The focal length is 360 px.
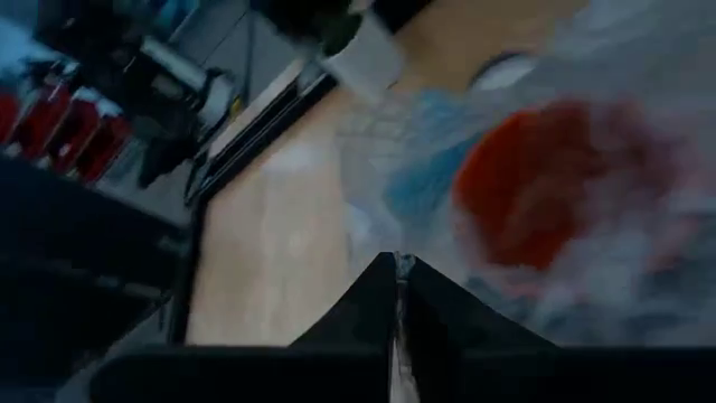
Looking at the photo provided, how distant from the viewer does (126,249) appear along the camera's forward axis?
1.726 metres

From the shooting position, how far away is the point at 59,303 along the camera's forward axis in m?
1.854

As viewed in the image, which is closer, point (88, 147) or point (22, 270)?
point (22, 270)

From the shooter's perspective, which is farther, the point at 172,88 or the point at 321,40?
the point at 172,88

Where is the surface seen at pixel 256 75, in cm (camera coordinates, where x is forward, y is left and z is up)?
(265.3, 76.6, 94.8)

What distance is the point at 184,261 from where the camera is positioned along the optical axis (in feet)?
1.840

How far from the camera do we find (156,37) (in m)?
2.570

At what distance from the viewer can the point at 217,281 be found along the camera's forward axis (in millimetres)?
502

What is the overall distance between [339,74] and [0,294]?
2.186 meters

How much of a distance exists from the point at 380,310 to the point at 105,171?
4.277 meters

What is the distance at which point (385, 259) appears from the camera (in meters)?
0.100

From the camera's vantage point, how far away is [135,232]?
1.667 metres

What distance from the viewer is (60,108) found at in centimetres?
314.7

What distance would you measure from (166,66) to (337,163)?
9.020 ft

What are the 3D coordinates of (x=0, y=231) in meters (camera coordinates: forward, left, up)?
(1.467, 1.474, -0.109)

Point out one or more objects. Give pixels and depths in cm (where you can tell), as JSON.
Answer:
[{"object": "mug", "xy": [537, 190]}, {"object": "bubble wrap", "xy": [399, 266], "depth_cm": 9.4}]

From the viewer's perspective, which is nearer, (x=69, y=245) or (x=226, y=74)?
(x=69, y=245)

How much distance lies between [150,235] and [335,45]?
5.415 ft
